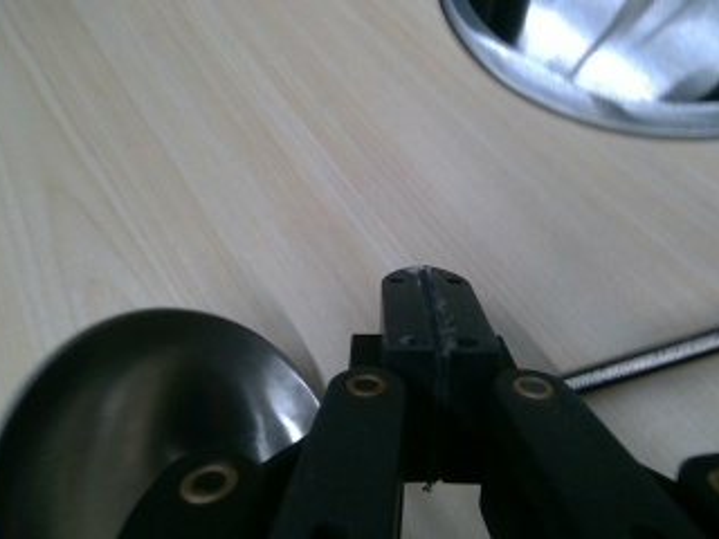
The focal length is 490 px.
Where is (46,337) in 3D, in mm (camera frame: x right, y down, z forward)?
(-91, 20, 143)

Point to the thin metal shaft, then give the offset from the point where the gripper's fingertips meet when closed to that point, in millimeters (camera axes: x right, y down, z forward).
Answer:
(706, 337), offset (71, 10, 2)

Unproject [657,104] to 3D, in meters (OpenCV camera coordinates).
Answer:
(0.086, -0.048, 0.138)

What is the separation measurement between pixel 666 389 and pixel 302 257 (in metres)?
0.10

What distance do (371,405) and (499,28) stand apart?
0.457 feet

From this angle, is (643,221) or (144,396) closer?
(144,396)

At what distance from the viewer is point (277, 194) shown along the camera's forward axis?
0.15m

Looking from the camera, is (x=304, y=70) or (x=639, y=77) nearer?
(x=639, y=77)

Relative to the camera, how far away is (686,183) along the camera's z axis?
0.13 meters

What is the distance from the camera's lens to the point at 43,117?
0.573 ft

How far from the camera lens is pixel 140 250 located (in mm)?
149

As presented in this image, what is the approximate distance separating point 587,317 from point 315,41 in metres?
0.12

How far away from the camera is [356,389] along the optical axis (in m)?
0.07

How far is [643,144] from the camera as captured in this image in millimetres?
136

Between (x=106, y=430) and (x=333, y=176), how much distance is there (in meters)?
0.09

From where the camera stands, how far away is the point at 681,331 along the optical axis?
0.12 meters

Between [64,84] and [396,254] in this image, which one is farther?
[64,84]

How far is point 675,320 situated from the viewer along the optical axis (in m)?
0.12
